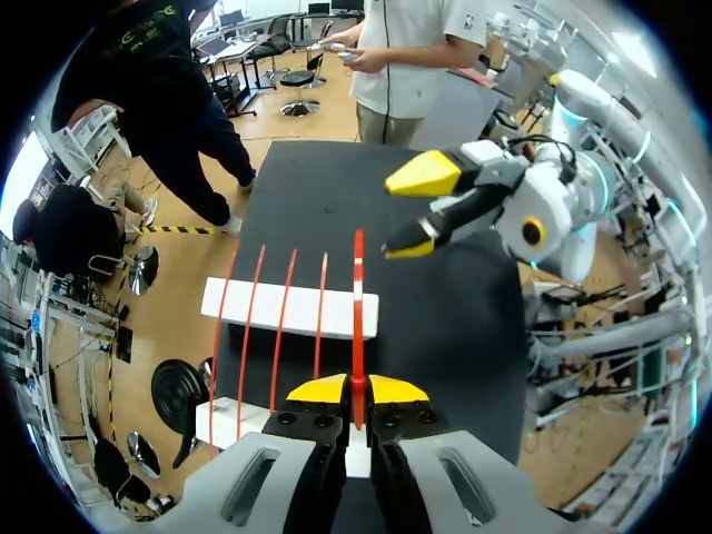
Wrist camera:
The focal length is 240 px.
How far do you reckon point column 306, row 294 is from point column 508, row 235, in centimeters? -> 27.4 centimeters
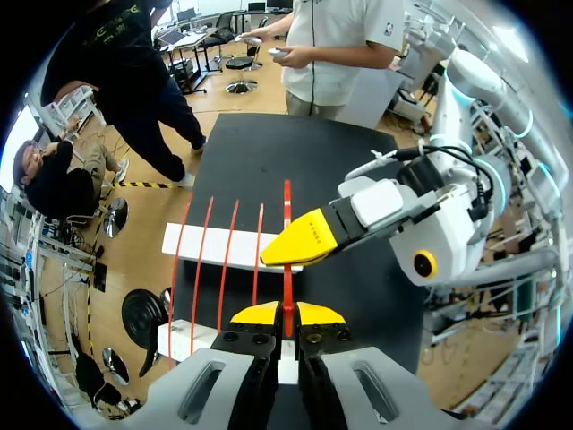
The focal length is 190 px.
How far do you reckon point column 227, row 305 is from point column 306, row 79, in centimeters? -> 79.5 centimeters
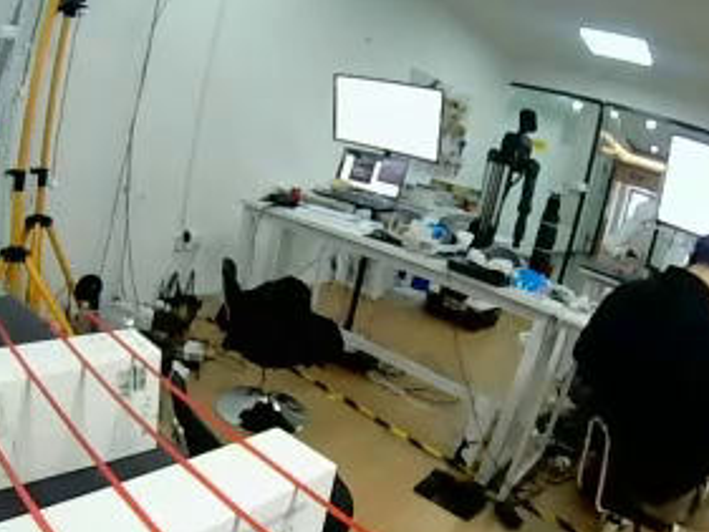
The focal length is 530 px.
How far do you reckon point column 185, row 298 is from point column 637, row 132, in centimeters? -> 489.3 centimeters
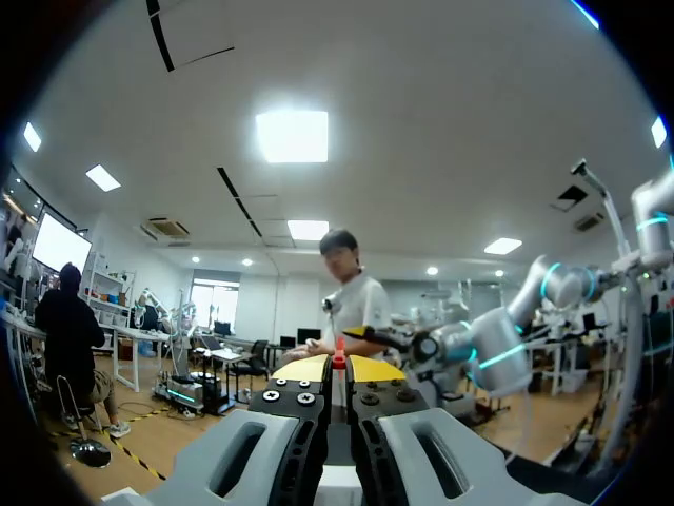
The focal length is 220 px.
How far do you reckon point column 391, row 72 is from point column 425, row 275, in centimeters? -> 462.5 centimeters
